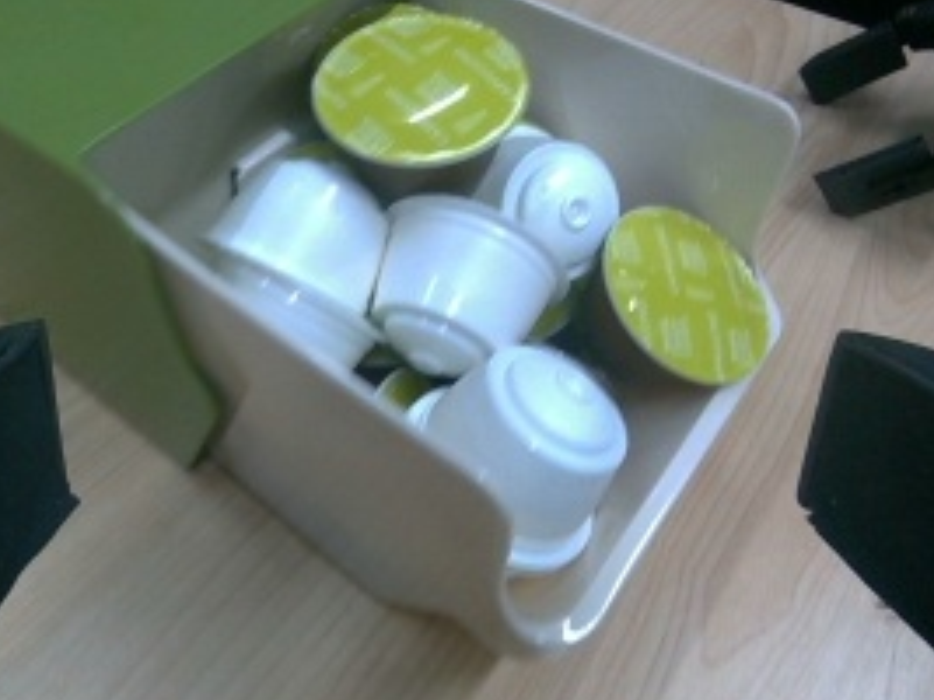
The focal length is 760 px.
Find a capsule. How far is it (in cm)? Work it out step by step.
Location: (470, 267)
Edge pixels: (401, 354), (498, 217)
Size in the image = √((498 − 401)² + (354 − 217)²) = 168 px
Physical size ≈ 4.1 cm
Distance = focal length × physical size / size in the image = 760 × 4.1 / 168 = 18.5 cm
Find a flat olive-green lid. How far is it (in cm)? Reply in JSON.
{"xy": [92, 33], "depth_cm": 19.0}
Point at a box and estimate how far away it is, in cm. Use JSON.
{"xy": [351, 453], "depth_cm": 15.7}
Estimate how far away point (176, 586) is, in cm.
22.9
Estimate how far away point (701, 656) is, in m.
0.214
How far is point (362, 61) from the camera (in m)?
0.193
